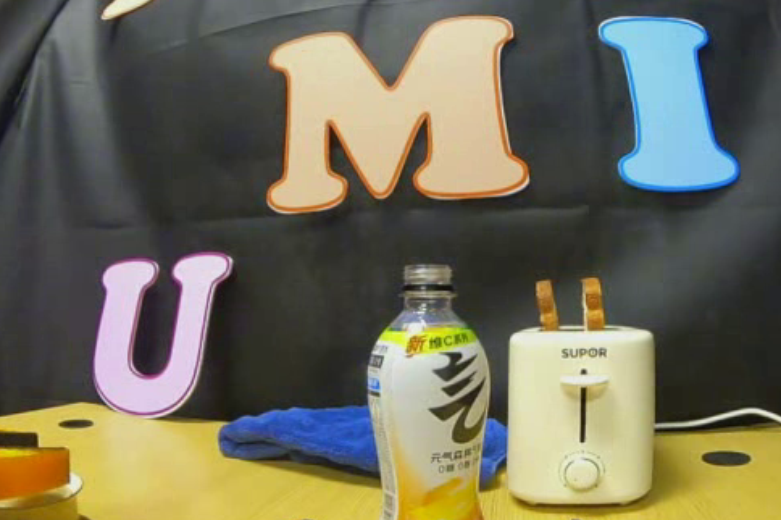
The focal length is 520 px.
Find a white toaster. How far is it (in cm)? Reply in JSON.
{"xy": [581, 373], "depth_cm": 41.0}
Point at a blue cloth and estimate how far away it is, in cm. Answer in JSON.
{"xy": [309, 435], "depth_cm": 53.6}
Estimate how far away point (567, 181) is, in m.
0.672
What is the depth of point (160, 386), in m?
0.772
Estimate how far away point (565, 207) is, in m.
0.675
